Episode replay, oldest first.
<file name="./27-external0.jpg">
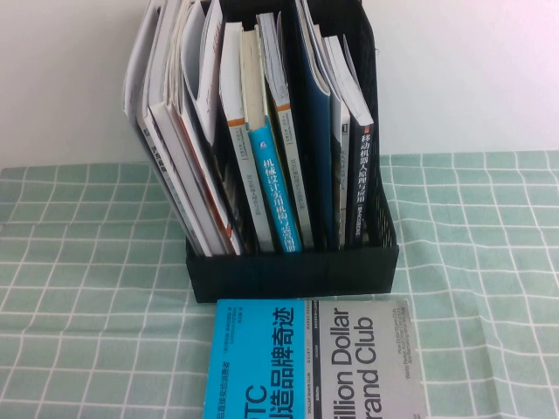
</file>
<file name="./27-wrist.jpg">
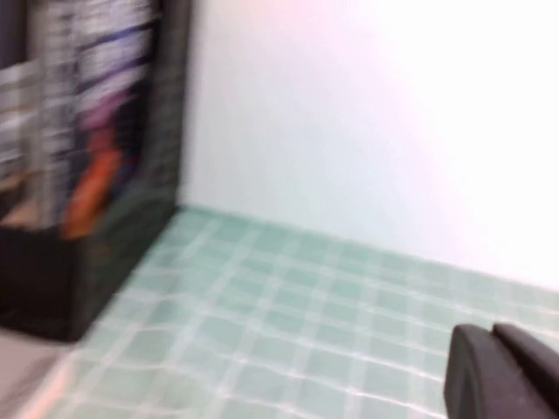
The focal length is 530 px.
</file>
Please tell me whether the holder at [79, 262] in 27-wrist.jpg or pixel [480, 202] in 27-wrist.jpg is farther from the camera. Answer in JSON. {"answer": "pixel [480, 202] in 27-wrist.jpg"}
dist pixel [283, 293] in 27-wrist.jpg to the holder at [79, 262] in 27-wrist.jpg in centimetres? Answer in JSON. {"answer_cm": 18.3}
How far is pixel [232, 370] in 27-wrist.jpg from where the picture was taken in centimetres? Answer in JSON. {"answer_cm": 36.8}
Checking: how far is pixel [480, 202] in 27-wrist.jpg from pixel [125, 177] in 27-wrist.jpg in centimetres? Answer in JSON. {"answer_cm": 34.1}
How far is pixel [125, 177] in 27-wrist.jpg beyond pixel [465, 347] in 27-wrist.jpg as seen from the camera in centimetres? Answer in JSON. {"answer_cm": 33.3}
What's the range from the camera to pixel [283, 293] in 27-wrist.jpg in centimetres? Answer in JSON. {"answer_cm": 45.9}
